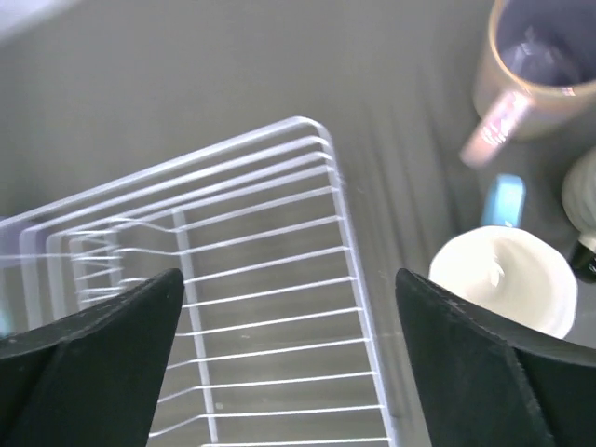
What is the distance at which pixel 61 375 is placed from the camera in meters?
0.07

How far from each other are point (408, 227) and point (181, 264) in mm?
269

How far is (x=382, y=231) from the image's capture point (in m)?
0.36

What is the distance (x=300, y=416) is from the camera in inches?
15.07

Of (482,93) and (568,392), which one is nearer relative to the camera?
(568,392)

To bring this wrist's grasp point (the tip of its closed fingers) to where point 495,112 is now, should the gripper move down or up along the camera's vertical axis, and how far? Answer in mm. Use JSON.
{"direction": "up", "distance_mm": 97}

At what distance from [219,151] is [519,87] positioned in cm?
30.7

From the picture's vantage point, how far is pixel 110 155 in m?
0.49

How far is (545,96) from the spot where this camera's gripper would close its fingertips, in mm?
199

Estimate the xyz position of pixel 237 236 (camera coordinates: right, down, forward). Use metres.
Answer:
(-0.070, 0.011, 0.417)

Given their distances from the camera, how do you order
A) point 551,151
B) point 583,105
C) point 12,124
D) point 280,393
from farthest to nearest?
1. point 12,124
2. point 280,393
3. point 551,151
4. point 583,105

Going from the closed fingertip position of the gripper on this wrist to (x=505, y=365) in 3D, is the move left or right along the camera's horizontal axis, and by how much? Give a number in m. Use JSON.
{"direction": "right", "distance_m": 0.045}

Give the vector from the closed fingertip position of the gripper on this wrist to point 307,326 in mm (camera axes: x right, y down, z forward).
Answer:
(14, 85, 234)

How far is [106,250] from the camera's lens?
48.6 cm

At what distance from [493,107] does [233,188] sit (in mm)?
273

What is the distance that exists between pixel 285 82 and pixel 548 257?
0.31 meters

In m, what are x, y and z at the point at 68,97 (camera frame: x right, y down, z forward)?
(-0.336, -0.189, 0.528)

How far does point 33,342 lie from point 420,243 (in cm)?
32.1

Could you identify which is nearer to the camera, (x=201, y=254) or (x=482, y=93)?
(x=482, y=93)

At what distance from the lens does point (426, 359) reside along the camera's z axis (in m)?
0.12

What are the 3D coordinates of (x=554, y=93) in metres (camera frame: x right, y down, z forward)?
(0.154, -0.080, 0.217)

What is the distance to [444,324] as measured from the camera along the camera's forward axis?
0.10m

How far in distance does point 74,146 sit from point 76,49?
0.14 meters

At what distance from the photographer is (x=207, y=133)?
0.44 m

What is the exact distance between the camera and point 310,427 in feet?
1.24

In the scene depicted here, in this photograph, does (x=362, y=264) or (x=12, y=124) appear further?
(x=12, y=124)

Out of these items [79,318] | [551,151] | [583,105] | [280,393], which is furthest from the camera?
[280,393]
